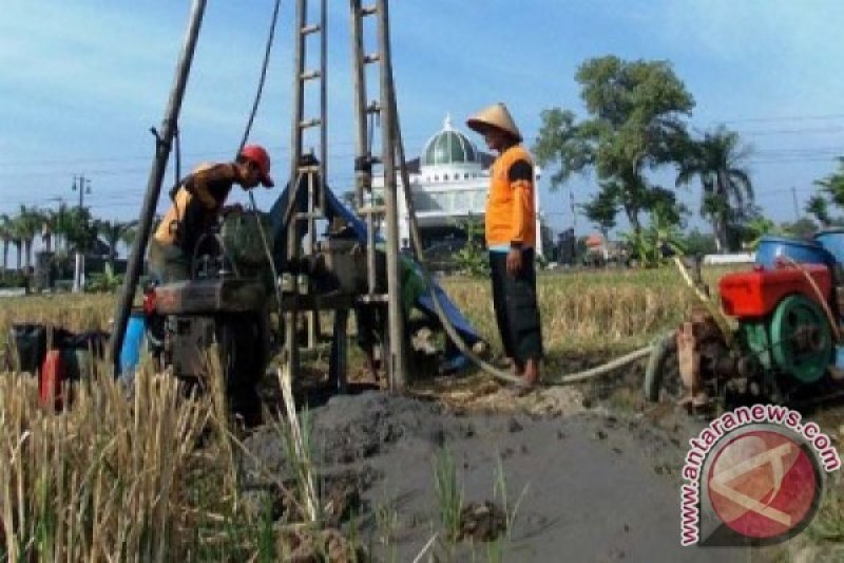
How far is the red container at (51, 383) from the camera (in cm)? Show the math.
Opposite edges: (54, 348), (49, 407)
True span ≈ 31.5 cm
Span in the image = √((54 - 49)² + (407 - 348)²) = 59 px
Focal length ≈ 990 px
Distance = focal length · true span / span in the image = 990 · 31.5 / 59 = 528.6 cm
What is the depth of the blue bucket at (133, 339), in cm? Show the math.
Opposite edges: (141, 312), (124, 377)
True span ≈ 40.5 cm
Span in the image = √((141 - 124)² + (377 - 312)²) = 67 px
Distance = focal length · true span / span in the image = 990 · 40.5 / 67 = 598.4 cm
